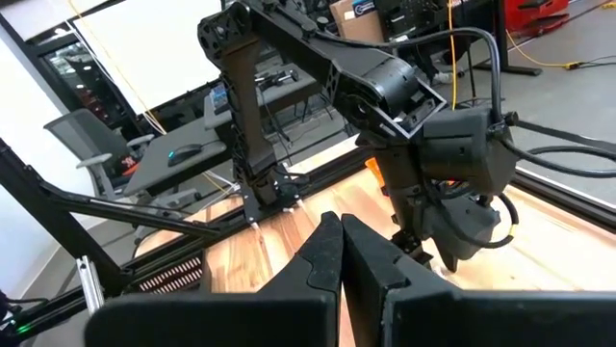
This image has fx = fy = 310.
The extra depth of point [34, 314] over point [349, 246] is 56.6 cm.
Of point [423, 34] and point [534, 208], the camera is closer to point [534, 208].
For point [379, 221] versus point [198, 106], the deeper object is point [198, 106].
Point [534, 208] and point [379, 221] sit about 22.8 cm from each other.
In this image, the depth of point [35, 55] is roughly 285.0 cm.
